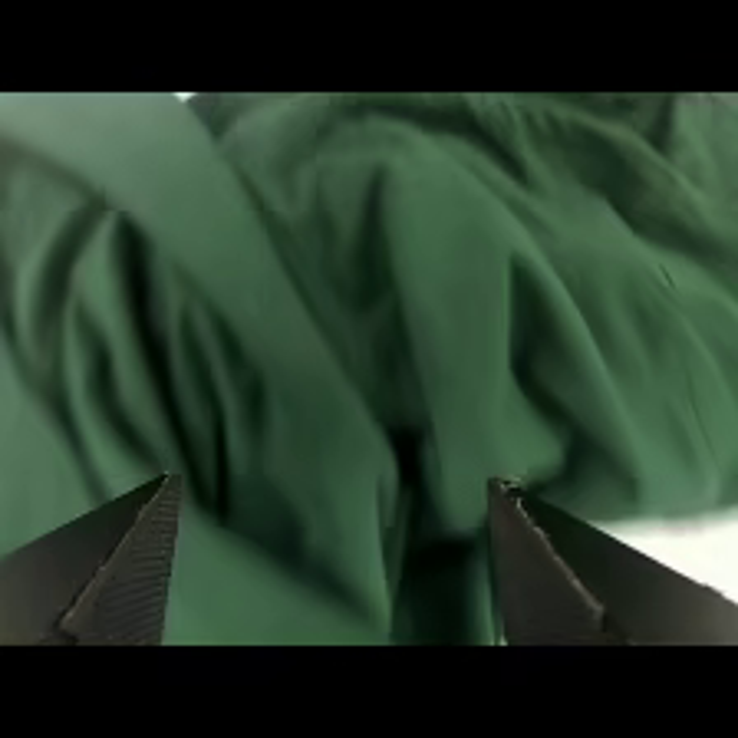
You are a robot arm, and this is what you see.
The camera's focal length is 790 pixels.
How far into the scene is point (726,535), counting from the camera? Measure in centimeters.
About 26.4 centimeters.
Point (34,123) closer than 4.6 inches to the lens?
No.
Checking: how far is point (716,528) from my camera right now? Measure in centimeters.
Estimated at 26.4 centimeters.
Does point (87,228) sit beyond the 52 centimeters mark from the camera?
No.
